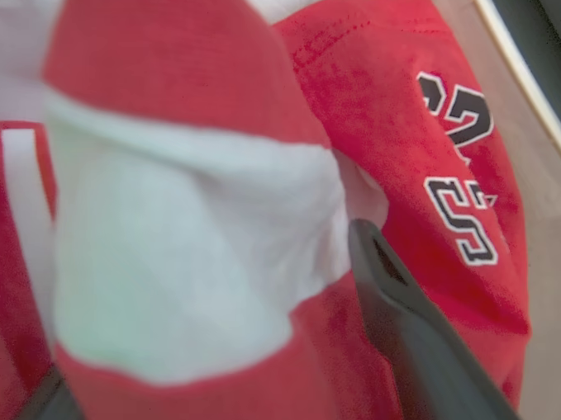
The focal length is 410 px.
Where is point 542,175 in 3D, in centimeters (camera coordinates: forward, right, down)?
(15.4, 9.8, -1.3)

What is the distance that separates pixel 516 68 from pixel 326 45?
0.229ft

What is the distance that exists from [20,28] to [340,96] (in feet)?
0.319

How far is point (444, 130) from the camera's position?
12.4 cm

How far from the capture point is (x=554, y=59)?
0.346m

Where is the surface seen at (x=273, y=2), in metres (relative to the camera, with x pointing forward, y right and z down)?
(0.151, -0.003, -0.079)

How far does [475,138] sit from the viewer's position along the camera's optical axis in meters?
0.130

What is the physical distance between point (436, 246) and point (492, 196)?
0.033 m

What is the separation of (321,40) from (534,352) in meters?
0.143

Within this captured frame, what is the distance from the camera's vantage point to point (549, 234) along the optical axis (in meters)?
0.159

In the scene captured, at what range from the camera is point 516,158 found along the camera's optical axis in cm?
15.8

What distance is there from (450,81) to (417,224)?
0.157ft

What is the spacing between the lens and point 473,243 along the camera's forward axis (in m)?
0.112

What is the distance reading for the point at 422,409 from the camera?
6.6cm

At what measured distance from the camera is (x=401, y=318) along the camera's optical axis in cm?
7.7

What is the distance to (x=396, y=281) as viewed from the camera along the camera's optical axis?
0.084 metres

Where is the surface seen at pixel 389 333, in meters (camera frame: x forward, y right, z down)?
(0.080, 0.021, 0.024)
